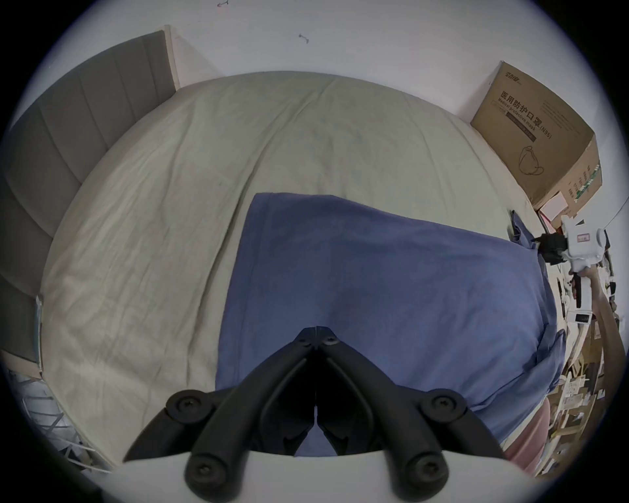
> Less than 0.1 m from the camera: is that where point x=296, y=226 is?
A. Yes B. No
B
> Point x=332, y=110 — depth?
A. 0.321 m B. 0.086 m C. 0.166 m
A
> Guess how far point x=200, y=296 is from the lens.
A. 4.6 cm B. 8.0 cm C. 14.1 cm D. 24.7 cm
C
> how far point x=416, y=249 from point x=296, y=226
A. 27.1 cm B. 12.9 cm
B
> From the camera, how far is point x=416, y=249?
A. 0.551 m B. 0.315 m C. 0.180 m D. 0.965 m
C
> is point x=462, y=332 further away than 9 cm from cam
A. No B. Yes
B
